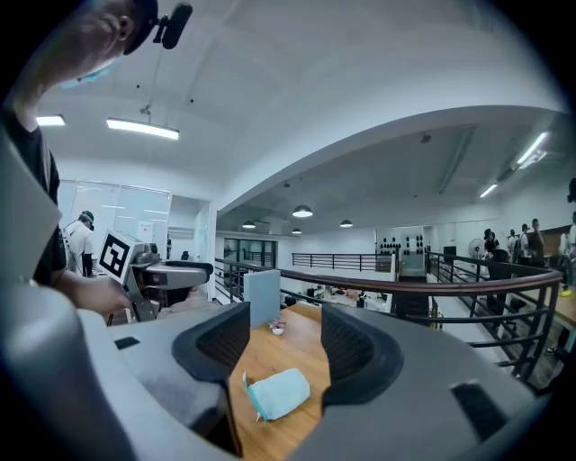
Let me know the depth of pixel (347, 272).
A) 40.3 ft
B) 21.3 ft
B)
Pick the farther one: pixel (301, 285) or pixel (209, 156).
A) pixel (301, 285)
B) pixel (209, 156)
A)
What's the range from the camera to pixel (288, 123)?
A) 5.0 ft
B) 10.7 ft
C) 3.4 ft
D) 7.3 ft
A)
